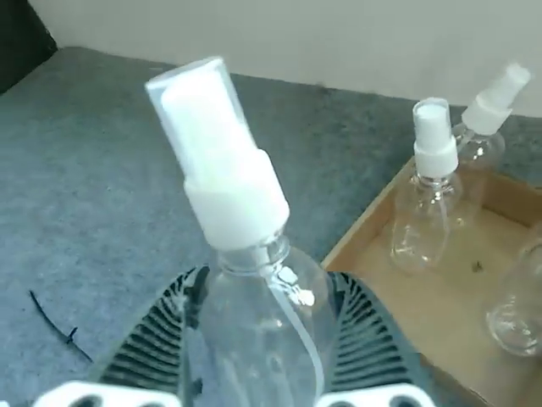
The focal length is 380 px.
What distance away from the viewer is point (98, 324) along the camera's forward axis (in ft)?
1.055

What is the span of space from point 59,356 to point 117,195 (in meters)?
0.164

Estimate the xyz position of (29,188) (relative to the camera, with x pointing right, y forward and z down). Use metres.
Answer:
(-0.288, 0.439, -0.018)

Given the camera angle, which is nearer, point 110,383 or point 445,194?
point 110,383

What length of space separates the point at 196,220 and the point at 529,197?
0.280 meters

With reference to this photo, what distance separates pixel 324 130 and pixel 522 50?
0.188 metres

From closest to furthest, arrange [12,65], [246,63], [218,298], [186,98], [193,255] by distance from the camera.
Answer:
[186,98], [218,298], [193,255], [246,63], [12,65]

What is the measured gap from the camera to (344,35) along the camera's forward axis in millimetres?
395

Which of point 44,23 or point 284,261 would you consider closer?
point 284,261

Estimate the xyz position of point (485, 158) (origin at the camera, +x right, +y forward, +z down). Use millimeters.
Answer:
(134, 250, -30)

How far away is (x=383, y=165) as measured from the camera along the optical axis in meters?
0.369

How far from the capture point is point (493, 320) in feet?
0.881

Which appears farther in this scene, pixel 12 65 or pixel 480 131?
pixel 12 65

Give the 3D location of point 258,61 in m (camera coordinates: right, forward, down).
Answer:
(-0.027, 0.472, -0.176)

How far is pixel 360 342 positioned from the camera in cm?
9.0

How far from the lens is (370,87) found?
429mm

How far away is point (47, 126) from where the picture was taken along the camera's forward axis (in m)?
0.504

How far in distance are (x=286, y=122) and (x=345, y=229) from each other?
6.13 inches

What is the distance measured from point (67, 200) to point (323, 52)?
0.322 metres

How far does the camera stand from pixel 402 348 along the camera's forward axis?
0.275 ft

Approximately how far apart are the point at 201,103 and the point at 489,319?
0.272m

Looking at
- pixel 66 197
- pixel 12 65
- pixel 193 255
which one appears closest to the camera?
pixel 193 255

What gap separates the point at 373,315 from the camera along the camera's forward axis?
95mm
